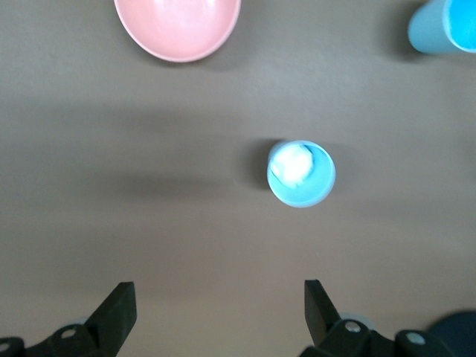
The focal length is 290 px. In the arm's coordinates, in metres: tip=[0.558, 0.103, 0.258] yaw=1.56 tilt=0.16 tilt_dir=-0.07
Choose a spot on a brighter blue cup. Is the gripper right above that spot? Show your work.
Brighter blue cup: at (314, 187)
Where the gripper would land: (232, 173)
Error right in the picture ≈ 0.106 m
Error up in the picture ≈ -0.008 m
Picture right, in the arm's axes = (cos(yaw), sin(yaw)) = (cos(1.56), sin(1.56)) = (0.011, 1.000)
Picture up, in the arm's axes = (-sin(yaw), cos(yaw)) = (-1.000, 0.011)
Move = error right · picture right + error up · picture up = 0.106 · (0.011, 1.000) + (-0.008) · (-1.000, 0.011) = (0.009, 0.106) m
Goal = tip + move = (0.558, 0.103) + (0.009, 0.106) = (0.567, 0.209) m
Distance to move = √(0.009² + 0.106²) = 0.106 m
Lined up (within 0.02 m)? 0.106 ≥ 0.02, so no
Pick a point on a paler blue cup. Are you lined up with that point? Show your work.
Paler blue cup: at (442, 27)
Where the gripper would land: (232, 173)
Error right in the picture ≈ 0.223 m
Error up in the picture ≈ 0.171 m
Picture right, in the arm's axes = (cos(yaw), sin(yaw)) = (cos(1.56), sin(1.56)) = (0.011, 1.000)
Picture up, in the arm's axes = (-sin(yaw), cos(yaw)) = (-1.000, 0.011)
Move = error right · picture right + error up · picture up = 0.223 · (0.011, 1.000) + 0.171 · (-1.000, 0.011) = (-0.169, 0.225) m
Goal = tip + move = (0.558, 0.103) + (-0.169, 0.225) = (0.389, 0.328) m
Distance to move = √((-0.169)² + 0.225²) = 0.281 m
Lined up (within 0.02 m)? 0.281 ≥ 0.02, so no
